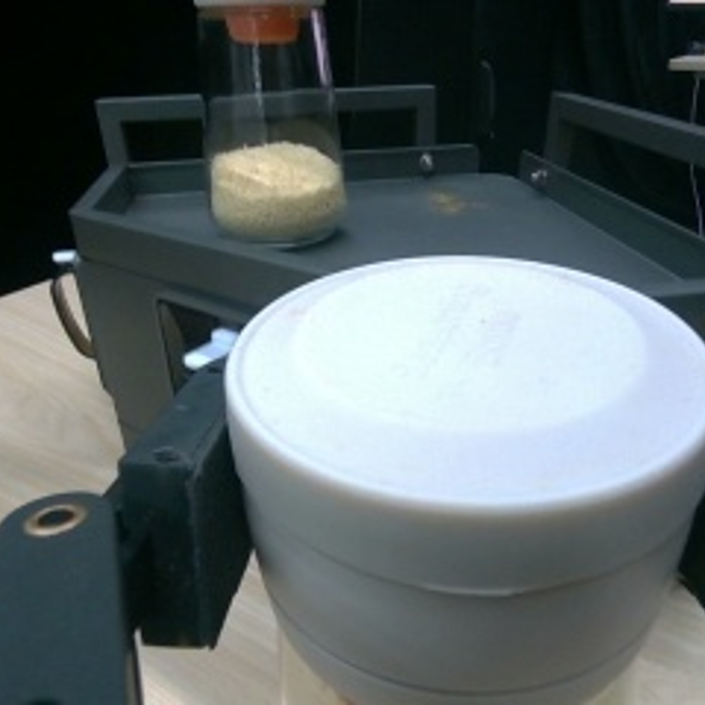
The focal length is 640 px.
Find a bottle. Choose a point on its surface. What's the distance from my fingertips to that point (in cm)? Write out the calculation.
Where the fingertips would meet: at (443, 389), depth ~ 11.2 cm
Bottle: at (271, 118), depth ~ 25.8 cm
Ahead = object depth - fingertip depth = 25.8 - 11.2 = 14.6 cm
Right of the fingertips ~ -5.8 cm
Down from the fingertips ~ -10.1 cm
Distance = sqrt(ahead**2 + right**2 + down**2) = sqrt(14.6**2 + (-5.8)**2 + (-10.1)**2) = 18.7 cm
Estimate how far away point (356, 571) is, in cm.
6.2
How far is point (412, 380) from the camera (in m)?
0.069
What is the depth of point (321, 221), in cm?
28.3
